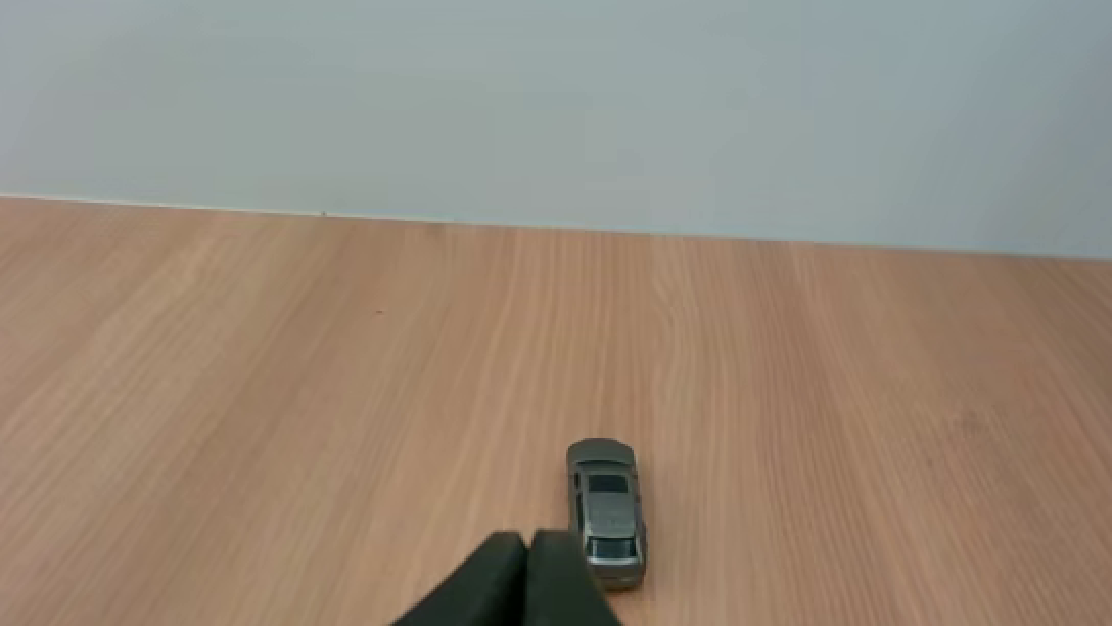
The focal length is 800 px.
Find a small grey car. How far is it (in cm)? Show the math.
Pixel: (606, 512)
Edges: (570, 518), (641, 509)
Apparent size = sqrt((641 - 570)^2 + (518 - 509)^2) = 72 px
Actual size ≈ 2.5 cm
Depth = focal length * actual size / apparent size = 800 * 2.5 / 72 = 27.8 cm
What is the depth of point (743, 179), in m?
0.464
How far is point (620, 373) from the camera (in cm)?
37.0
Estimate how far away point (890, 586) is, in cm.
27.7
